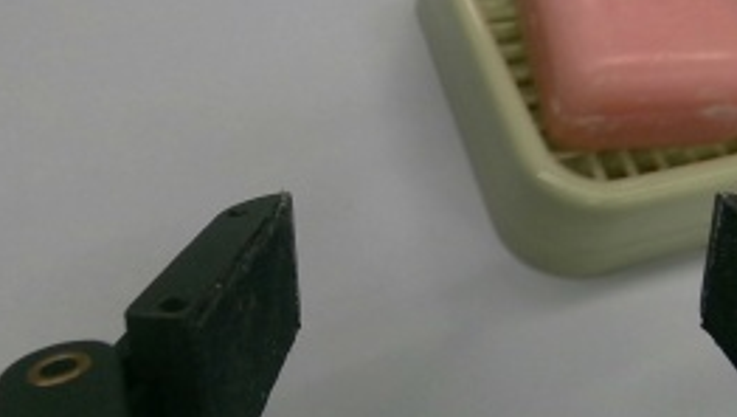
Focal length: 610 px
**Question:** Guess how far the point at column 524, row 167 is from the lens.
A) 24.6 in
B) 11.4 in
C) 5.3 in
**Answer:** C)

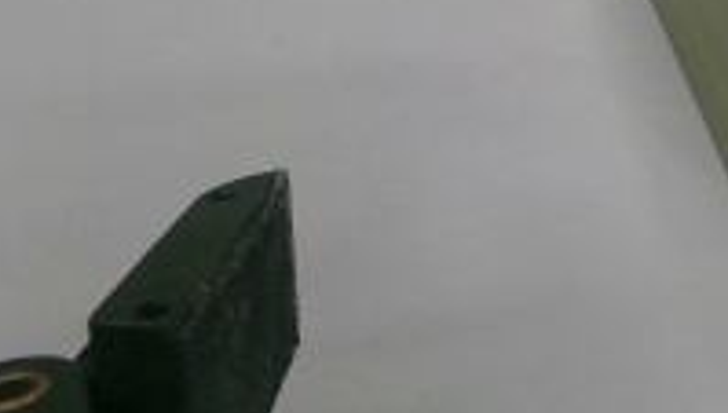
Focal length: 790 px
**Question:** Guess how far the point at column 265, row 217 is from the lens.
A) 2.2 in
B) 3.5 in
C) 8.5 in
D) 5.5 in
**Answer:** B)

